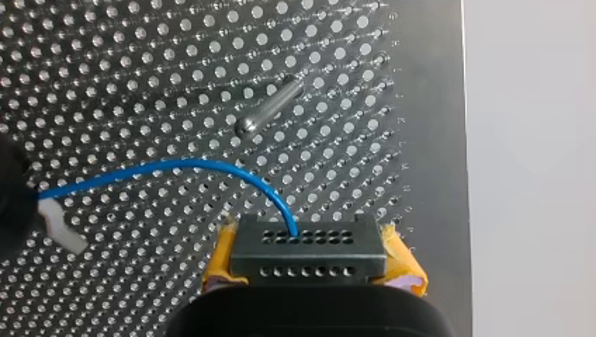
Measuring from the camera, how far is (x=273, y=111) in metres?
0.243

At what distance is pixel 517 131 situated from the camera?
13.32 inches

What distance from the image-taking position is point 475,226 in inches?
14.58

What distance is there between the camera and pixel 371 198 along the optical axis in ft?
1.221

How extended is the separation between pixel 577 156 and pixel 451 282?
14.8cm

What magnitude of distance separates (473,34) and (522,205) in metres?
0.148

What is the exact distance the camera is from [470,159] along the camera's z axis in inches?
13.81

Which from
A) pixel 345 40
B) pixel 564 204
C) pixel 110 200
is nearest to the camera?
pixel 345 40

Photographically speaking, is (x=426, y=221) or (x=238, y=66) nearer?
(x=238, y=66)

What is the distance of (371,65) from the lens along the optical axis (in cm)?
33.4

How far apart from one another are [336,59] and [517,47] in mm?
135

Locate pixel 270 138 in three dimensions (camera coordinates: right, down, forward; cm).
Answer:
(-2.5, -3.7, 36.6)

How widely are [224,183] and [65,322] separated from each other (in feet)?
0.850

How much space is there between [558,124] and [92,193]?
0.413 metres

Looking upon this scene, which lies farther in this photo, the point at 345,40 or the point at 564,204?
the point at 564,204

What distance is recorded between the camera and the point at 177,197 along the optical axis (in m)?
0.398

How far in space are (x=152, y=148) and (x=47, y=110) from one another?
10.2cm

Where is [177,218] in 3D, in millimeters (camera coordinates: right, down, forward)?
(-117, 36, 406)

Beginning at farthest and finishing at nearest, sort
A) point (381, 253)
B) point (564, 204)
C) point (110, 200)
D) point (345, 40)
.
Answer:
point (110, 200), point (564, 204), point (345, 40), point (381, 253)

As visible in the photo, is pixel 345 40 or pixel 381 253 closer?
pixel 381 253

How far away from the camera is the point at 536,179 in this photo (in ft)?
1.145

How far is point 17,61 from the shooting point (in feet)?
1.231

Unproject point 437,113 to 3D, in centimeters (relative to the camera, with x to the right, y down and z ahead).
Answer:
(11.0, -5.4, 33.9)
